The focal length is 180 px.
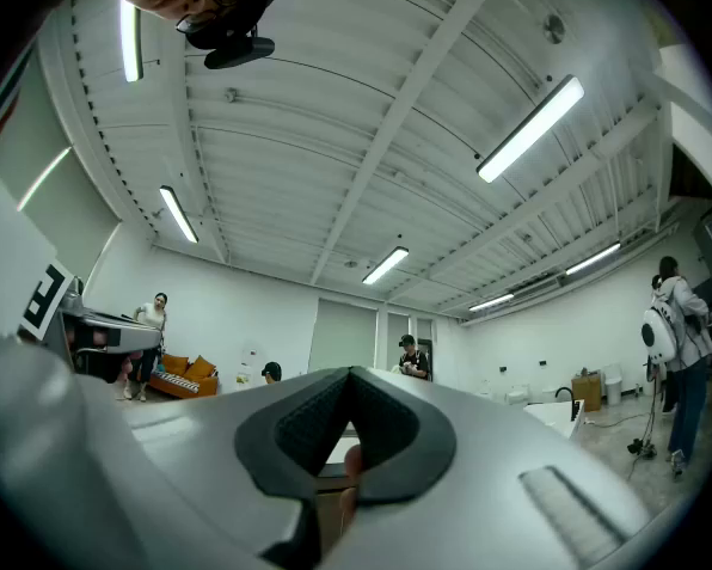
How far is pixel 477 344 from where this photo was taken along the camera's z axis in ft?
15.090

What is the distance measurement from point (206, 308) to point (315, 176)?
3.101 meters

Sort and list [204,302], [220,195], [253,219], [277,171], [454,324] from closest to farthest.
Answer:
[277,171] < [220,195] < [253,219] < [204,302] < [454,324]

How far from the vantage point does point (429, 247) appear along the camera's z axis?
259.9cm

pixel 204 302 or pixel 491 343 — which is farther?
pixel 491 343

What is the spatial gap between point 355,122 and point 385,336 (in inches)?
156.33

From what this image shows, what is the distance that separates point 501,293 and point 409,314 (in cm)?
235.2

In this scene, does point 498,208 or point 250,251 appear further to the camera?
point 250,251

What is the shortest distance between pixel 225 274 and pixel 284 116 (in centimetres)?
314.2

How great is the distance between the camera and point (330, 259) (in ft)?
10.270

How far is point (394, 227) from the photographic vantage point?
7.459ft

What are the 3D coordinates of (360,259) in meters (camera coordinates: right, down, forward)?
(0.060, -0.358, 2.552)

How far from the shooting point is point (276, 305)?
3404 mm

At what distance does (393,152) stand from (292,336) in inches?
130.96

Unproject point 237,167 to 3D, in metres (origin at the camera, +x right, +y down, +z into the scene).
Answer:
(-1.274, -1.252, 1.508)

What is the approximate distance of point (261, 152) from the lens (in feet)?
4.531

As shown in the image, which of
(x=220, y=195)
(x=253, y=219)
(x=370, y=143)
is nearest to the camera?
(x=370, y=143)

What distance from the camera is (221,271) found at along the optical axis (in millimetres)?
3136

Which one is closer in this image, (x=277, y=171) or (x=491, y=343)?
(x=277, y=171)

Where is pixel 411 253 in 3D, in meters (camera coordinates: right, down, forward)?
(0.886, -0.492, 2.785)

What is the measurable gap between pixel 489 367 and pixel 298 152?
6.070 metres

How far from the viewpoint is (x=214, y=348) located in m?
2.654

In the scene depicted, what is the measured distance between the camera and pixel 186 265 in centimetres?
284.2
